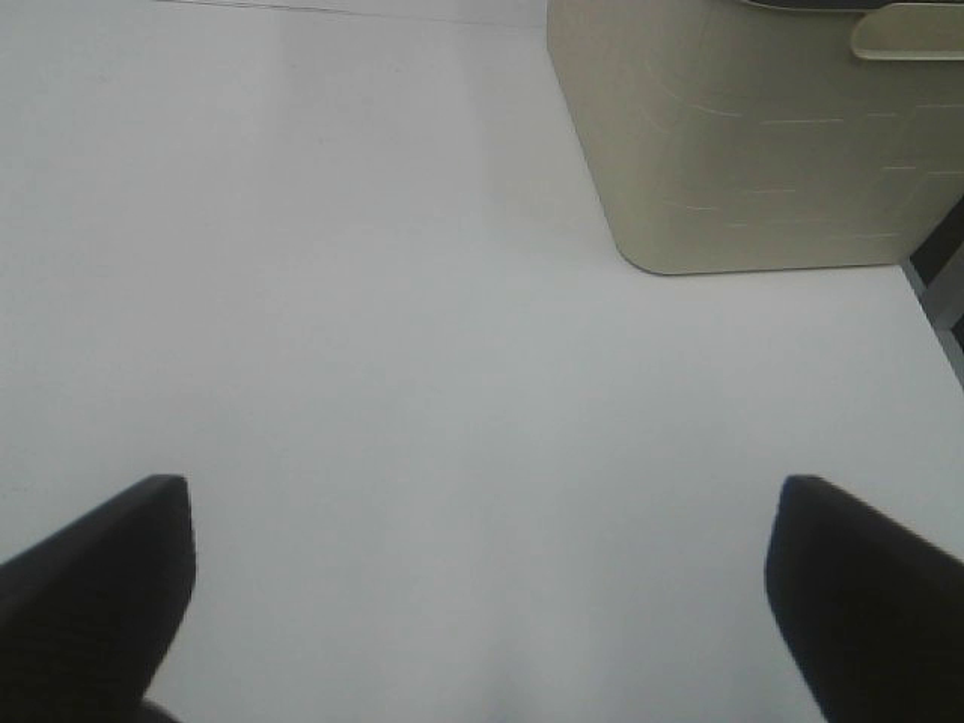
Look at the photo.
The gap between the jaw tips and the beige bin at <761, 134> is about 34.5 cm.
